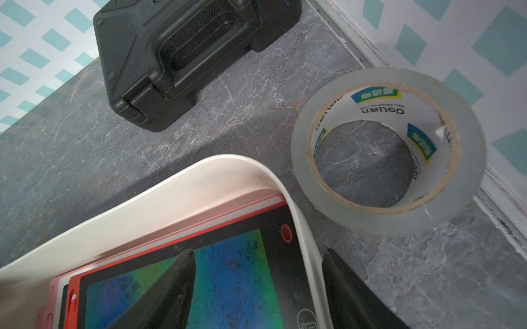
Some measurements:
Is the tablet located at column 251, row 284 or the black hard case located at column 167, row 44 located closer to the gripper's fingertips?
the tablet
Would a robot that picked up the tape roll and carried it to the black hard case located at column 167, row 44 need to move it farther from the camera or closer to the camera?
farther
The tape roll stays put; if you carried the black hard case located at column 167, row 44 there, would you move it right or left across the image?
right
